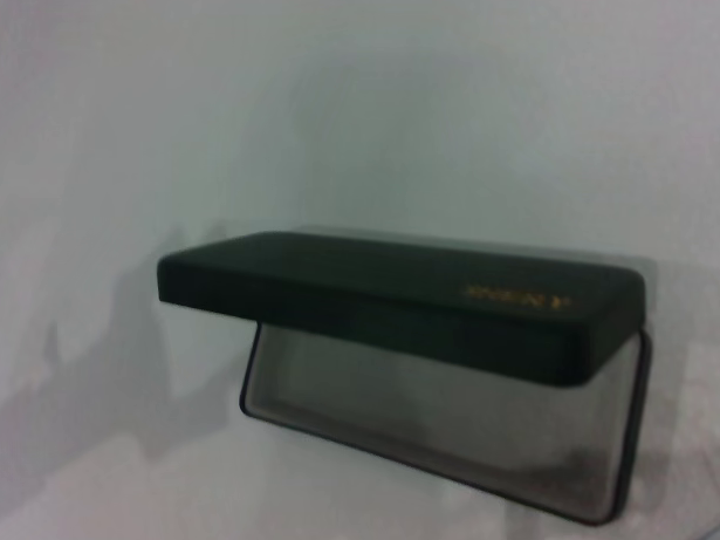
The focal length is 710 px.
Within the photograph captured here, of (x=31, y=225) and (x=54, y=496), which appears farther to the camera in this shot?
(x=31, y=225)

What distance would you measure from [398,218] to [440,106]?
0.050 metres

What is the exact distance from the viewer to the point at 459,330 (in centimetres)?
19.1

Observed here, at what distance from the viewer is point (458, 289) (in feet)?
0.685

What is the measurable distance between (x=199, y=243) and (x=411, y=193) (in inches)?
4.96

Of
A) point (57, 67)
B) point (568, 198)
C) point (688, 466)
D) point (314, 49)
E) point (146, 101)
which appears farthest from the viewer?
point (57, 67)

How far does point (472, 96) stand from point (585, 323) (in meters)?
0.141

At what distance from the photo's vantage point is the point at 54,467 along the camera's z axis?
1.286ft

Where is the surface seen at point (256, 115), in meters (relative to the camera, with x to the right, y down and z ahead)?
(-0.052, -0.078, 0.361)

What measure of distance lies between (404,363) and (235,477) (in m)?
0.099

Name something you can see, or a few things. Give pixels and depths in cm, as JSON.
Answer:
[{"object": "case", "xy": [429, 309], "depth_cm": 19.5}]

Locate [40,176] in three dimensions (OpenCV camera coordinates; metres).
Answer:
(-0.208, -0.061, 0.467)

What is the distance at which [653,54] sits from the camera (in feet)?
0.830

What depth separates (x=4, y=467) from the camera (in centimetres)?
41.7

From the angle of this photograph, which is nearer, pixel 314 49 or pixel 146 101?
pixel 314 49

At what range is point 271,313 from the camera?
230 mm

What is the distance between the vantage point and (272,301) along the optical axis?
0.229m

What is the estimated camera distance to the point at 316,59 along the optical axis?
0.346 m
